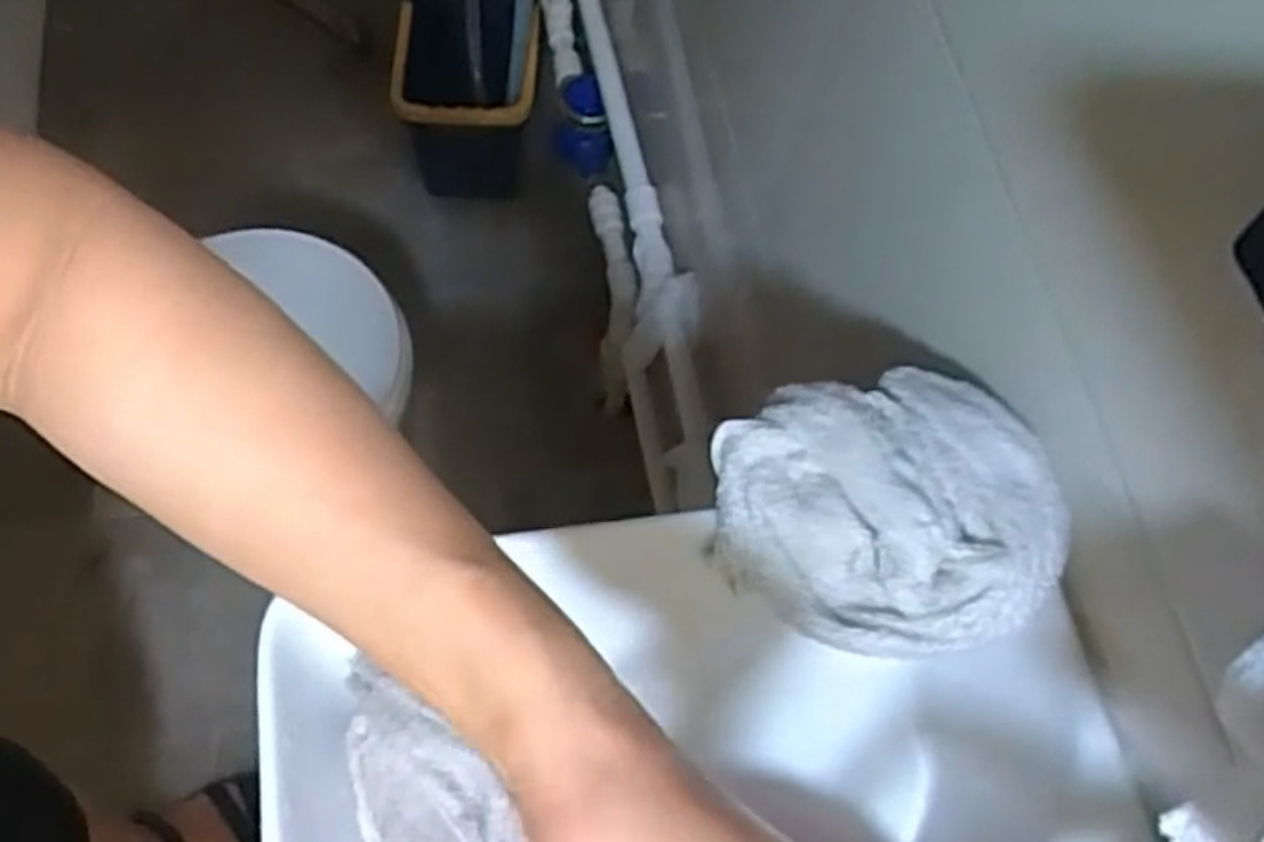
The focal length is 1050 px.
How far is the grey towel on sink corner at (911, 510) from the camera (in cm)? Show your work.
Endpoints: (716, 510), (1068, 510)
True size ~ 16.3 cm
Size in the image = 1068 - 716 = 352 px
Distance from the camera = focal length * true size / size in the image = 1050 * 16.3 / 352 = 48.6 cm
